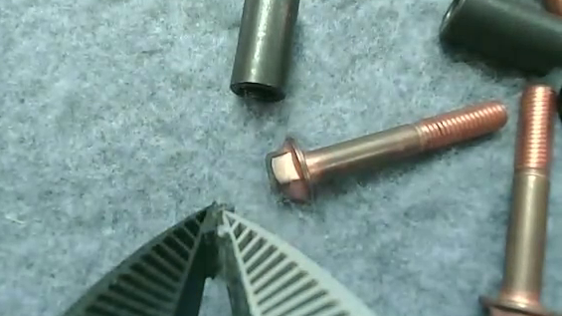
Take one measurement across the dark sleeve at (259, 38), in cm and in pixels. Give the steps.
True span ≈ 1.7 cm
Opposite edges: (239, 35), (292, 44)
Span in the image = √((292 − 239)² + (44 − 35)²) = 54 px
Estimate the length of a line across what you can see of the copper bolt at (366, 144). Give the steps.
True span ≈ 7.0 cm
Opposite edges: (271, 179), (482, 102)
Span in the image = √((482 − 271)² + (179 − 102)²) = 225 px
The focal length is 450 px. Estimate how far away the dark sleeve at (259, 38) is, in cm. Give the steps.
Depth = focal length × true span ÷ span in the image = 450 × 1.7 ÷ 54 = 14.2 cm
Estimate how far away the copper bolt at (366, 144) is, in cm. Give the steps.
Depth = focal length × true span ÷ span in the image = 450 × 7.0 ÷ 225 = 14.0 cm
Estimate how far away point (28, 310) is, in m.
0.14
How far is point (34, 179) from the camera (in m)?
0.15
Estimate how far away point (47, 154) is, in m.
0.15
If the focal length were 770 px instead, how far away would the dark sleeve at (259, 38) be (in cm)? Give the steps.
Depth = focal length × true span ÷ span in the image = 770 × 1.7 ÷ 54 = 24.2 cm
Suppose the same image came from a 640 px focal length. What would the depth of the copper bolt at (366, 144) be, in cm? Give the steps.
Depth = focal length × true span ÷ span in the image = 640 × 7.0 ÷ 225 = 19.9 cm
